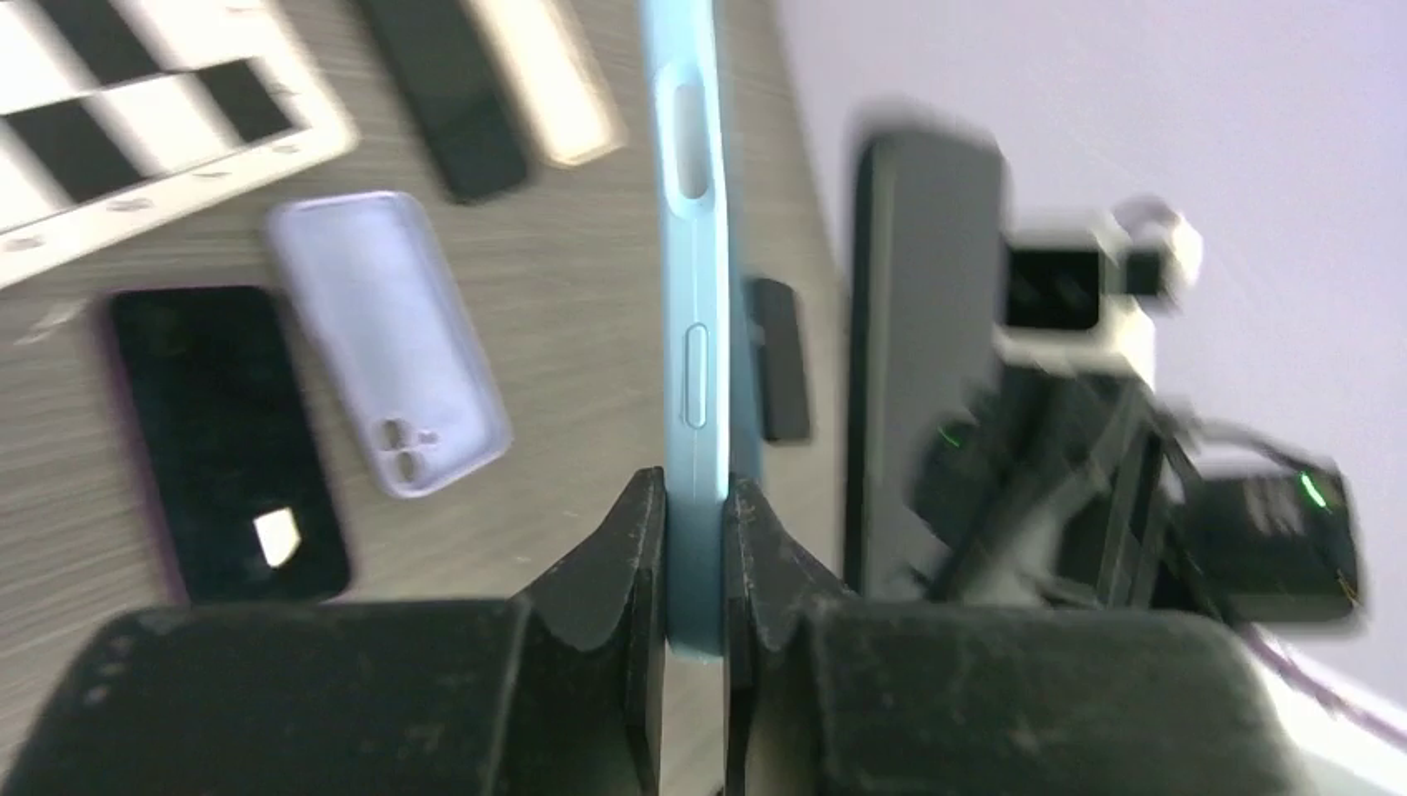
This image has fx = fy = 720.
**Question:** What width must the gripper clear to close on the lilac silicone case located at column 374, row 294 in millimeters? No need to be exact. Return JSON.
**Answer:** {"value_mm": 78}

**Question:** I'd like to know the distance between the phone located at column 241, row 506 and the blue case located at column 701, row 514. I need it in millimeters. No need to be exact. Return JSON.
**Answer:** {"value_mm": 264}

